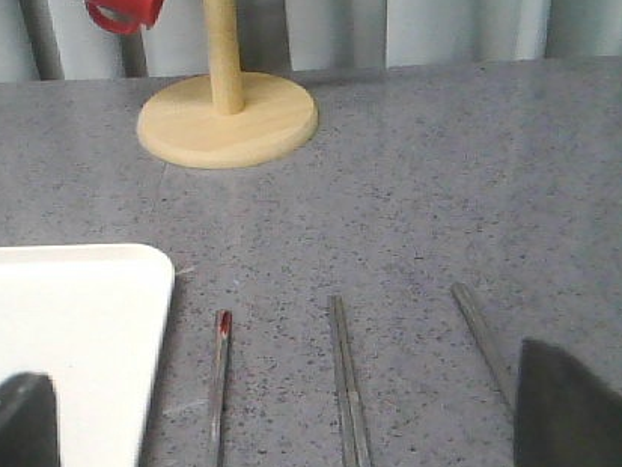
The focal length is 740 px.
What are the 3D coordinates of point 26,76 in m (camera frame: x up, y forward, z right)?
(0.150, 0.697, -0.272)

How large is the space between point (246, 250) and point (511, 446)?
0.662 feet

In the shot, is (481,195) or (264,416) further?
(481,195)

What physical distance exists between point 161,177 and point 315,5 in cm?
23.1

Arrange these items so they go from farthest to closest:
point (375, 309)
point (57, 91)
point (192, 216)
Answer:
point (57, 91) > point (192, 216) > point (375, 309)

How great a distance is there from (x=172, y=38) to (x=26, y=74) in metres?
0.15

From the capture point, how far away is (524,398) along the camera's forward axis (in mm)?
114

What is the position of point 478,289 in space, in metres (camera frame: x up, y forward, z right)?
(-0.033, 0.440, 0.097)

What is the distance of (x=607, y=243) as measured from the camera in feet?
1.55

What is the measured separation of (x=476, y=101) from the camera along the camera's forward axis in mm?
632

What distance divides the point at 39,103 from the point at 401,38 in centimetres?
33.2

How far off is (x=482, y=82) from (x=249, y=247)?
0.30 metres

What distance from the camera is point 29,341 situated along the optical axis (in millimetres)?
411

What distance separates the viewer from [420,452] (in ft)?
1.15

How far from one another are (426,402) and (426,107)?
316 mm

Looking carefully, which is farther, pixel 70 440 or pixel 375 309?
pixel 375 309

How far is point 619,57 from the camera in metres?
0.69

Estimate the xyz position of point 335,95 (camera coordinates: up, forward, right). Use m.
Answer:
(0.121, 0.647, 0.021)

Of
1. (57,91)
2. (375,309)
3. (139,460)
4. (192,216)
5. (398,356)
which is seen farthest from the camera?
(57,91)

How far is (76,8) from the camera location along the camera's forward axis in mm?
660

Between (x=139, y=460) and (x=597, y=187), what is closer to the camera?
(x=139, y=460)

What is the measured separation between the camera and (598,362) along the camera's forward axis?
394mm

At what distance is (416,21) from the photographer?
67.1 centimetres
